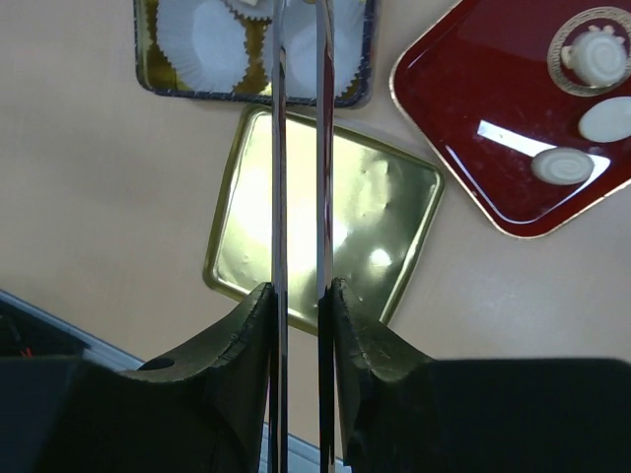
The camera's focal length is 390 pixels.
**Question:** camera to the spot at (49, 268) distance pls
Roughly is fine.
**Answer:** ~42 cm.

**Question:** Check whether the distance from the camera to the spot at (128, 229) is below 20 cm. True or false?
**Answer:** False.

**Question:** Estimate the true distance between the spot at (542, 97) and the spot at (254, 384). Roughly is fine.
**Answer:** ~28 cm.

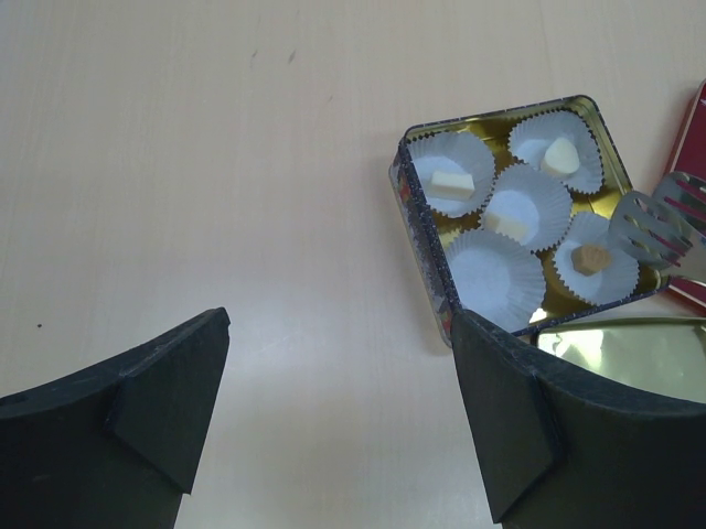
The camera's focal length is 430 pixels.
**Question:** camera to the spot at (546, 272) distance pls
Roughly is fine.
**Answer:** ~33 cm.

**Question:** Check whether the distance from the camera to the spot at (47, 114) is below 50 cm. True or false?
**Answer:** True.

**Question:** Estimate the true distance between the spot at (110, 305) and the spot at (436, 507). Roughly is fine.
**Answer:** ~28 cm.

